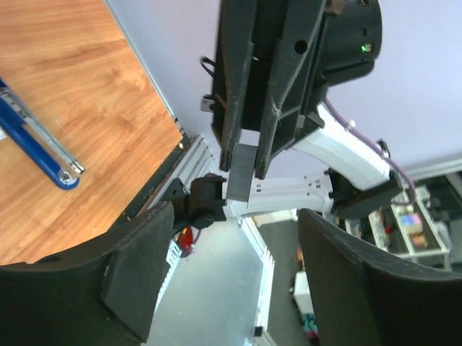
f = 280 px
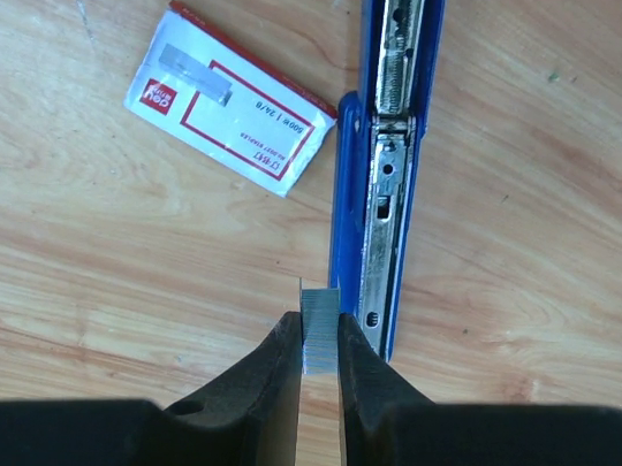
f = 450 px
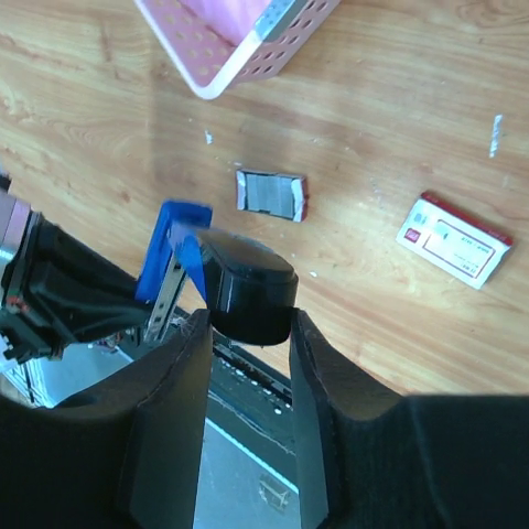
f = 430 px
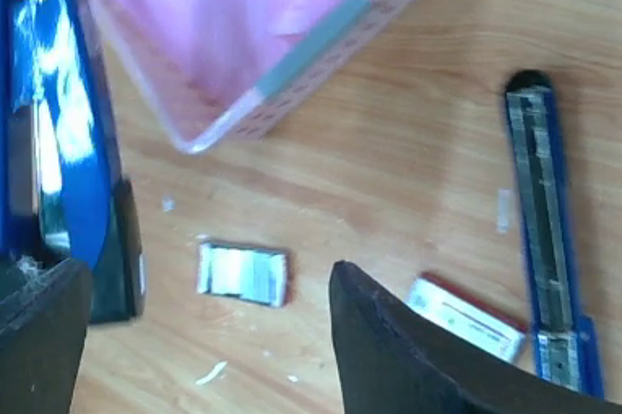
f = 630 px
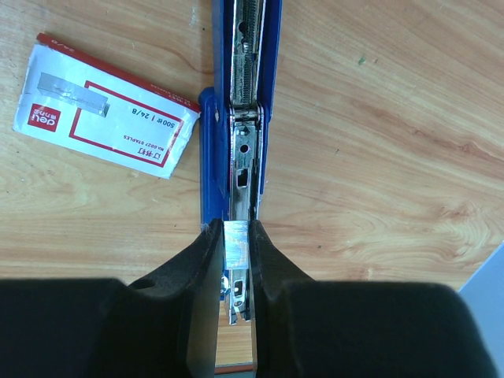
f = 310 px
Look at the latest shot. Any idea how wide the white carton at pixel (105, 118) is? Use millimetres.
40 mm
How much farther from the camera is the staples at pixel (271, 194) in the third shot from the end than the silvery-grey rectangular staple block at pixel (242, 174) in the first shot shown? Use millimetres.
235 mm
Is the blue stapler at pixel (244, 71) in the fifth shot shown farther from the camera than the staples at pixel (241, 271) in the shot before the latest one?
Nope
